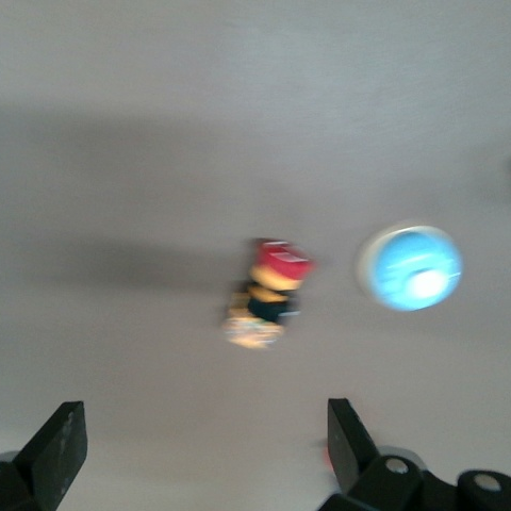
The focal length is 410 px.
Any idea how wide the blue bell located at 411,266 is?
Around 8.2 cm

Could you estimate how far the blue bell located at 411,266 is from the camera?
Around 28.2 cm

